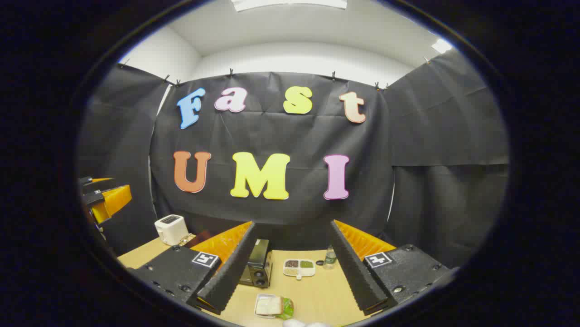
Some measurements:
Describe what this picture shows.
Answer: A round fisheye view shows a gripper's two jaws over a light tabletop with several small items, in front of a dark backdrop decorated with colourful letters.
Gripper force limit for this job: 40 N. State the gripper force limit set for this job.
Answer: 40 N.
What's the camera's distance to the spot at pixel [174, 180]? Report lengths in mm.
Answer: 734 mm
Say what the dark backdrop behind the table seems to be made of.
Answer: It seems to be made of fabric.
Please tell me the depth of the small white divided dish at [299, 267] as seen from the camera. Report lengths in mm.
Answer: 518 mm
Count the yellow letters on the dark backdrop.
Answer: Two yellow letters.
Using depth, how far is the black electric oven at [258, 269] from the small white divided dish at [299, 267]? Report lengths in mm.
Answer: 270 mm
